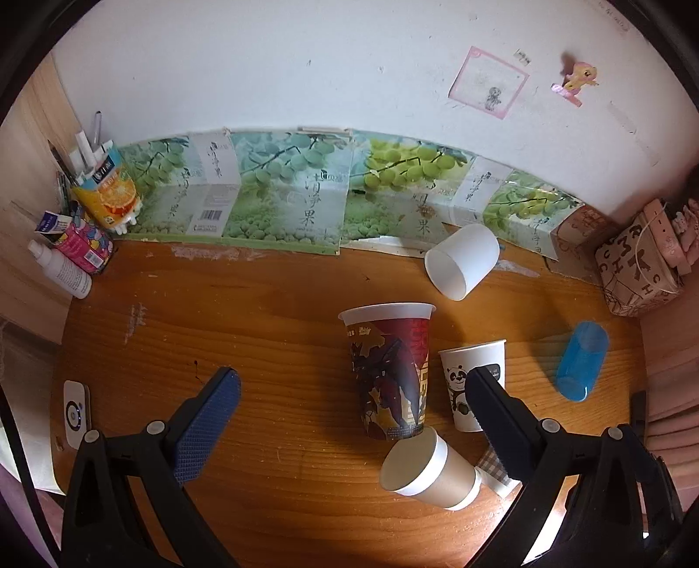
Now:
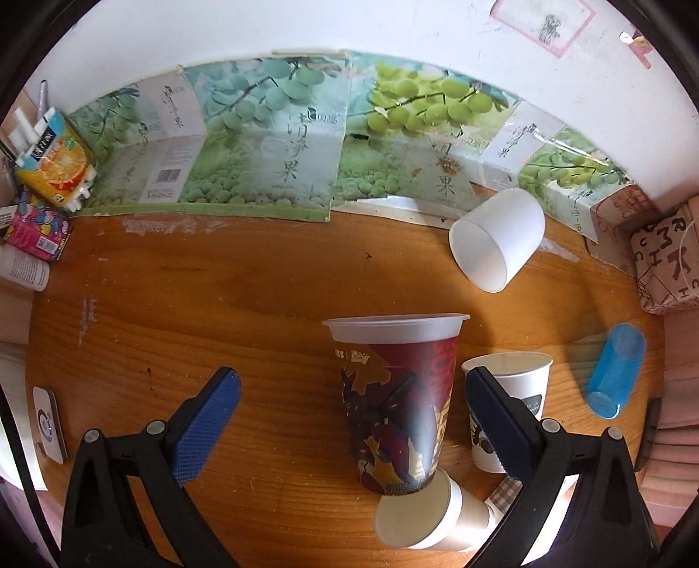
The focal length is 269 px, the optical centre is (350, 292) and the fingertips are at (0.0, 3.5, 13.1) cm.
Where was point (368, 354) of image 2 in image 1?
[370, 327]
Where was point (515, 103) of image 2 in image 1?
[472, 159]
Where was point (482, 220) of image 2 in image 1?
[447, 249]
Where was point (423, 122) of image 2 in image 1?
[405, 179]
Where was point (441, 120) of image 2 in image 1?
[419, 177]
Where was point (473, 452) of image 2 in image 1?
[454, 419]
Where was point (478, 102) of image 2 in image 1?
[444, 161]
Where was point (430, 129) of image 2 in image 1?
[411, 184]
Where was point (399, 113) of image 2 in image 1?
[387, 174]
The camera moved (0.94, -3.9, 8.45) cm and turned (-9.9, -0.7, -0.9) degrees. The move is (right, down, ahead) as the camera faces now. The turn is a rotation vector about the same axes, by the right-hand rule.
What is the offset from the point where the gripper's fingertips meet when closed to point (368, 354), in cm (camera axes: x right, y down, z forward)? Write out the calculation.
Match in image 1: (370, 327)
Lens distortion: small
Without the rotation = (370, 327) rotated by (9.9, 0.7, 0.9) degrees = (373, 281)
Parallax in y = 281 - 354 = -73 px
Pixels from centre = 281 - 292 = -11 px
Depth = (focal length * move down - pixels from centre * move ahead) / parallax = (269 * (-3.9) - (-11) * 8.45) / (-73) = (-1049.1 - (-92.95)) / (-73) = -956.15 / (-73) = 13.1 cm
Right of the camera = (x - centre x) * depth / focal length = (368 - 350) * 13.1 / 269 = 0.9 cm
Down from the camera = (y - centre y) * depth / focal length = (354 - 292) * 13.1 / 269 = 3.0 cm
From the fingertips = (right, down, depth) - fingertips = (0.9, 3.0, 13.1) - (0.0, 3.5, 13.1) = (0.9, -0.5, 0.0) cm
Would the fingertips close on that exact spot? yes
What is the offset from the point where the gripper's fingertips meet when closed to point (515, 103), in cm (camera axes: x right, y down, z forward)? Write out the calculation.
Match in image 1: (472, 159)
Lens distortion: too large to triangulate
Depth by eye ≈ 16.6 cm
Right of the camera ≈ 15.2 cm
Down from the camera ≈ -17.3 cm
From the fingertips = (right, down, depth) - fingertips = (15.2, -17.3, 16.6) - (0.0, 3.5, 13.1) = (15.2, -20.8, 3.5) cm
Would the fingertips close on that exact spot? no
